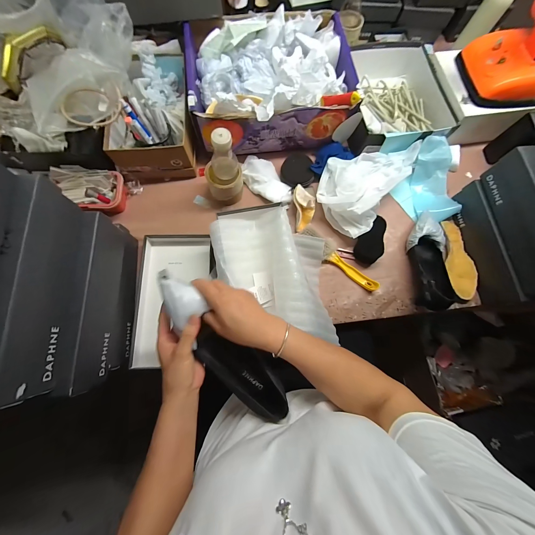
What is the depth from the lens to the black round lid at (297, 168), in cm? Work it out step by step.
Edge pixels: (293, 153), (293, 188)
True size across the view ≈ 9.7 cm
Apparent size = 188 - 153 = 35 px
Focal length ≈ 240 px
Depth = focal length * true size / apparent size = 240 * 9.7 / 35 = 66.5 cm
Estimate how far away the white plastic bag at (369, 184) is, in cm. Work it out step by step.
Edge pixels: (420, 140), (348, 237)
True size across the view ≈ 31.4 cm
Apparent size = sqrt((420 - 348)^2 + (237 - 140)^2) = 121 px
Depth = focal length * true size / apparent size = 240 * 31.4 / 121 = 62.3 cm
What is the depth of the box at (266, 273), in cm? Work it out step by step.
Edge pixels: (218, 216), (338, 344)
True size across the view ≈ 39.7 cm
Apparent size = sqrt((338 - 218)^2 + (344 - 216)^2) = 175 px
Depth = focal length * true size / apparent size = 240 * 39.7 / 175 = 54.4 cm
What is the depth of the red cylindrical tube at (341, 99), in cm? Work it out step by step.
Edge pixels: (320, 104), (361, 97)
True size across the view ≈ 9.7 cm
Apparent size = sqrt((361 - 320)^2 + (104 - 97)^2) = 42 px
Depth = focal length * true size / apparent size = 240 * 9.7 / 42 = 55.4 cm
